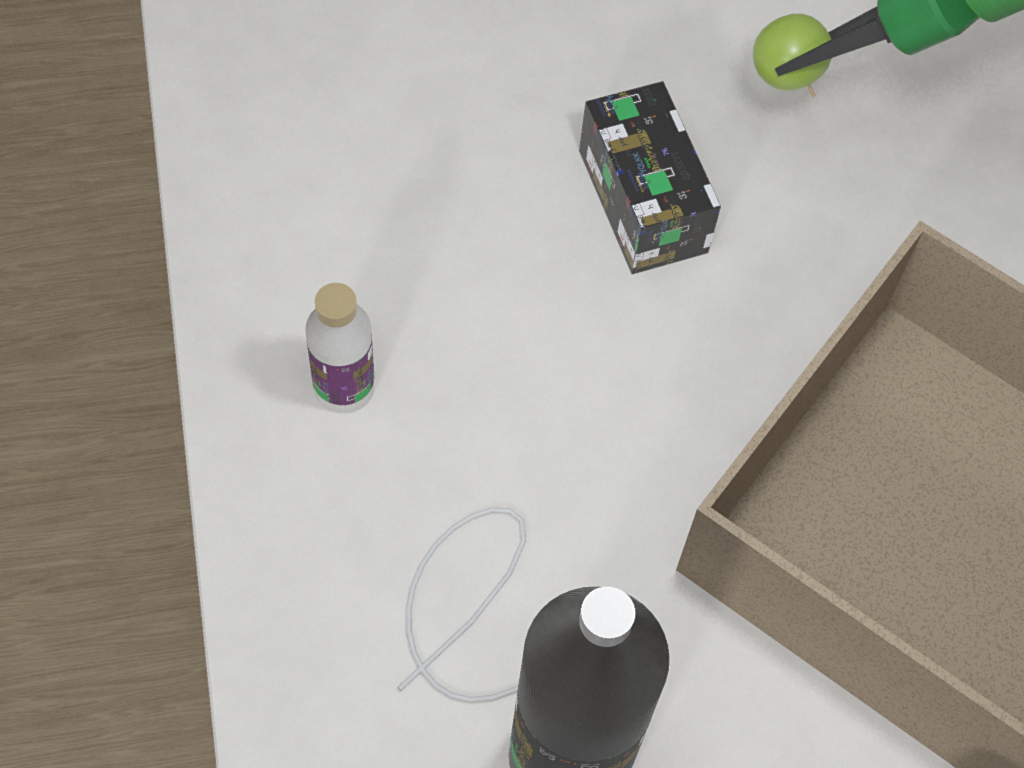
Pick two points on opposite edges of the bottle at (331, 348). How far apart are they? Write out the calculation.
True size ≈ 4.7 cm
Edge pixels: (308, 351), (372, 344)
Apparent size = sqrt((372 - 308)^2 + (351 - 344)^2) = 64 px
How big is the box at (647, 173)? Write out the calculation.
True size ≈ 14.5 cm
Edge pixels: (614, 94), (684, 259)
Apparent size = sqrt((684 - 614)^2 + (259 - 94)^2) = 179 px
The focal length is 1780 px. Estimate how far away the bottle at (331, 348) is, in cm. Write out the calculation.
Depth = focal length * true size / apparent size = 1780 * 4.7 / 64 = 130.7 cm
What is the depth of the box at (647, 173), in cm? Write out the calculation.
Depth = focal length * true size / apparent size = 1780 * 14.5 / 179 = 144.2 cm
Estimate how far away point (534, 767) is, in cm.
117.5
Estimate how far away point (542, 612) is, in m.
1.069
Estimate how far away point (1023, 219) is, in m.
1.492
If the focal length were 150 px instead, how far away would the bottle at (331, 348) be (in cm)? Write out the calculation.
Depth = focal length * true size / apparent size = 150 * 4.7 / 64 = 11.0 cm
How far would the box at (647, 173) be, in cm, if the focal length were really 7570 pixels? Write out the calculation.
Depth = focal length * true size / apparent size = 7570 * 14.5 / 179 = 613.2 cm
